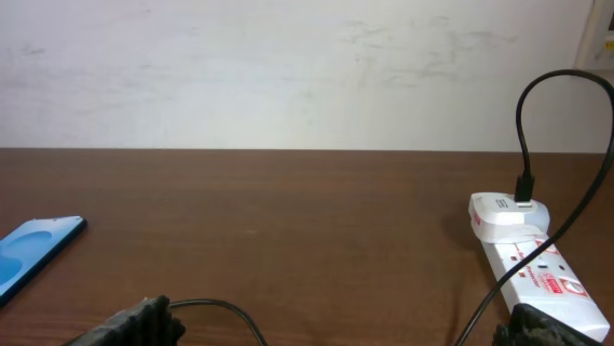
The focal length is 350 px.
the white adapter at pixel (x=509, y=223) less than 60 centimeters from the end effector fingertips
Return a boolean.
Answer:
true
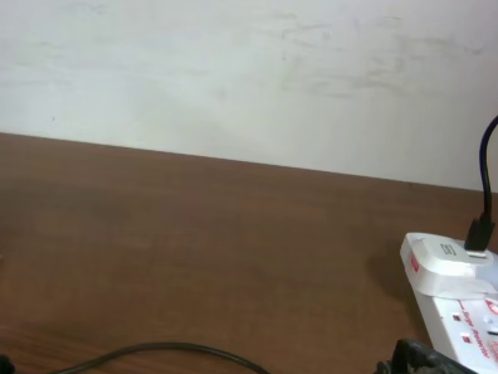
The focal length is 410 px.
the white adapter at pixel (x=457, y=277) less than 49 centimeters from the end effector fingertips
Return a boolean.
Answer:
true
